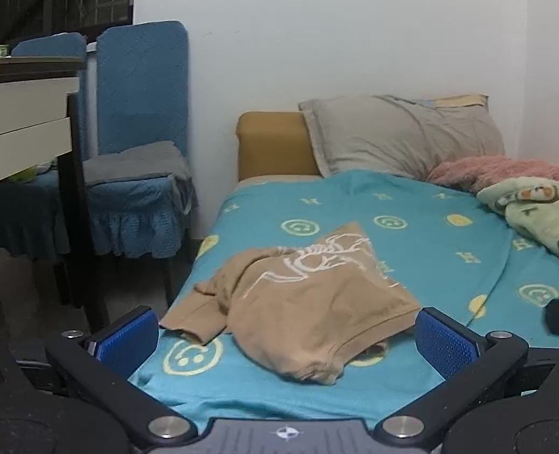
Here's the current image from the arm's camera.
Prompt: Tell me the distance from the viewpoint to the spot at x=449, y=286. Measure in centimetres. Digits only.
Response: 58.6

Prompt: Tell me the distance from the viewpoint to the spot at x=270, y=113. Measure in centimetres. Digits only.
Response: 131.9

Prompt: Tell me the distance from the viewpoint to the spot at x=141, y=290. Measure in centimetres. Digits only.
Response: 131.0

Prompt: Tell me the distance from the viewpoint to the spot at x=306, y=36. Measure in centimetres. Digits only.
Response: 128.1

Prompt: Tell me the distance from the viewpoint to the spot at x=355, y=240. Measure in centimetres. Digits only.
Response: 59.0

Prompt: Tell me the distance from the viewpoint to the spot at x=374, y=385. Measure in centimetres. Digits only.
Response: 39.5

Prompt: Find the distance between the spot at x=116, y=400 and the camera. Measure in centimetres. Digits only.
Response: 6.8

